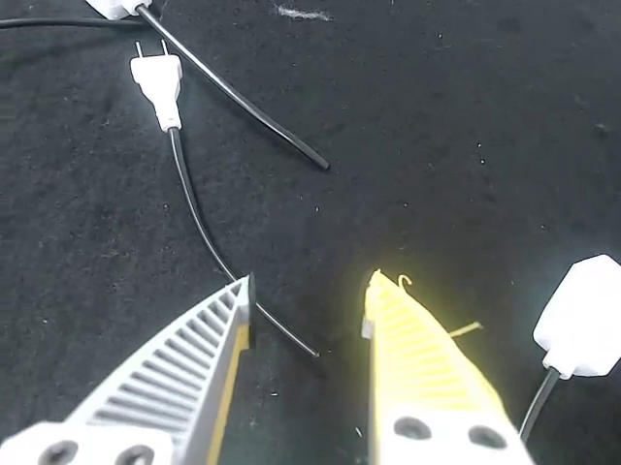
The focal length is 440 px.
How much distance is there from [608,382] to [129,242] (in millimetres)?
217

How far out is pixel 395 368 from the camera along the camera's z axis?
94 millimetres

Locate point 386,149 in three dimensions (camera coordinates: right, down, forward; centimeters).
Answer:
(4.5, -3.9, 22.6)

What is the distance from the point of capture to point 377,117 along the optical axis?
23.4 cm

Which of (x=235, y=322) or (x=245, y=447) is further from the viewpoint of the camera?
(x=245, y=447)

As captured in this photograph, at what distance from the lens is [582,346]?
0.182m

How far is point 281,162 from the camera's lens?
0.214 m

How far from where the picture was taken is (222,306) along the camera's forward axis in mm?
110

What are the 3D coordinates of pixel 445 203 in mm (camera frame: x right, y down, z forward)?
(72, -11, 218)

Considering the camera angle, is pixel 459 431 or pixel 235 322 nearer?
pixel 459 431

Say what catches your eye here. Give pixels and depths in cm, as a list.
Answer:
- loose plug [157,79]: 21.2 cm

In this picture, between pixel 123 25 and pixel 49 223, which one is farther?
pixel 123 25

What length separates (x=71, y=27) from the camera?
22.8cm

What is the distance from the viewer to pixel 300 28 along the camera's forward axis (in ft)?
0.828

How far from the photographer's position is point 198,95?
22.3cm

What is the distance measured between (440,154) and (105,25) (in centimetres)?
18.6

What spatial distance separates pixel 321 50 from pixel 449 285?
5.71 inches

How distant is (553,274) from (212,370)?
0.184 meters
